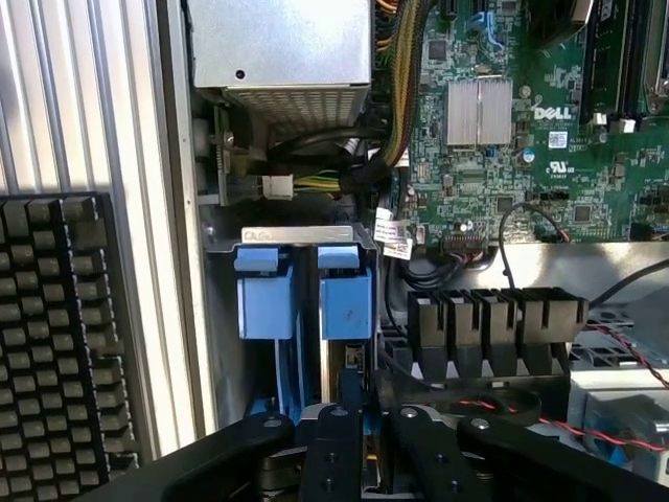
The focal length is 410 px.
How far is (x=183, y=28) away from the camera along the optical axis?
0.462ft

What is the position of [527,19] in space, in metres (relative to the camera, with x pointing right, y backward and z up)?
(0.132, -0.278, 0.161)

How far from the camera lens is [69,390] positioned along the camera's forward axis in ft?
1.022

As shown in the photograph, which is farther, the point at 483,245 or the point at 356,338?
the point at 483,245

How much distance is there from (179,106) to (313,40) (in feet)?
0.171

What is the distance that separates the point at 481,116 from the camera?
11.12 inches

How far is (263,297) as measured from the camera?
0.170 meters

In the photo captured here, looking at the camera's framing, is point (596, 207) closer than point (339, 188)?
No

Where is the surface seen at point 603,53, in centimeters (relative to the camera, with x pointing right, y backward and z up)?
(17.9, -27.0, 13.4)

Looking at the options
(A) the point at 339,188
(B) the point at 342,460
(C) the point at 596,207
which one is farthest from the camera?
(C) the point at 596,207

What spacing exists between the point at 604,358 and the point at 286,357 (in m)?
0.199

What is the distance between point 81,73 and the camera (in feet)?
0.995

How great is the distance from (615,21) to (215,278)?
29.5cm

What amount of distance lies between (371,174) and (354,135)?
25 mm

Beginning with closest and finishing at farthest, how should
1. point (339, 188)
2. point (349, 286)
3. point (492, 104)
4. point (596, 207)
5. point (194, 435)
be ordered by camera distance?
point (349, 286), point (339, 188), point (492, 104), point (596, 207), point (194, 435)

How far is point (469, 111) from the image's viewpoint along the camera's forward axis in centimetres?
28.2

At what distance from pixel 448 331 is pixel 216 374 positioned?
0.452 feet

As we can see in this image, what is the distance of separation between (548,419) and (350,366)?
14.1 centimetres

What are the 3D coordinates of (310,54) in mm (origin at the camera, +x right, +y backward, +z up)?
(-8, -144, 71)

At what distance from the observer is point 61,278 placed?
0.977 feet

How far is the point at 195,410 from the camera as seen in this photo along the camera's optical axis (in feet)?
1.184

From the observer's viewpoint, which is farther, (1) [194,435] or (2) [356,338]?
(1) [194,435]

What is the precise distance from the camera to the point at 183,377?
0.352m
